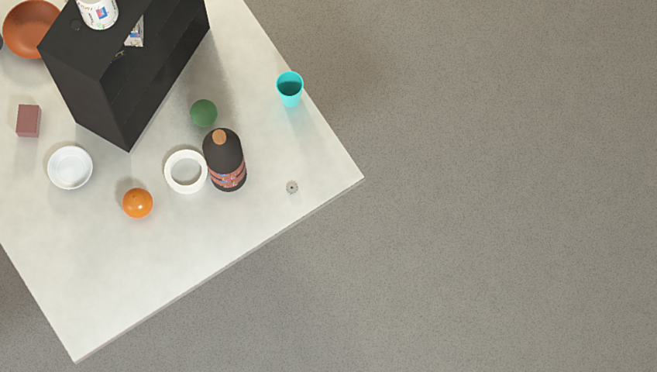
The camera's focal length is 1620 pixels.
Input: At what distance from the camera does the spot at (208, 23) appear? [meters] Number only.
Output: 3.95
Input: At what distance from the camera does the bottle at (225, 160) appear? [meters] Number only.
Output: 3.63
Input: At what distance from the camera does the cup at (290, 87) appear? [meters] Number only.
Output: 3.92
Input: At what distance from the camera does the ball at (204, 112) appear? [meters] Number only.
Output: 3.85
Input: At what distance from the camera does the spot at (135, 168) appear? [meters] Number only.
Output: 3.88
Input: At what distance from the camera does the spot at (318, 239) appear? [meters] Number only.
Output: 4.48
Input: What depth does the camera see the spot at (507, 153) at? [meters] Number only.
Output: 4.54
